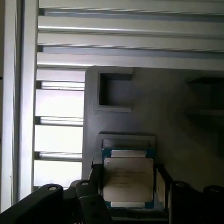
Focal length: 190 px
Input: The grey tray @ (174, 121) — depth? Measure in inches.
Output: 7.7in
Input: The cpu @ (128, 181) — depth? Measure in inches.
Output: 6.0in
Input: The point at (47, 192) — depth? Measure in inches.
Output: 3.9in
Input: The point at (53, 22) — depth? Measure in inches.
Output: 7.9in
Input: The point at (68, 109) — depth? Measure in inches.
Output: 8.0in
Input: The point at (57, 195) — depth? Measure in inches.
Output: 3.9in
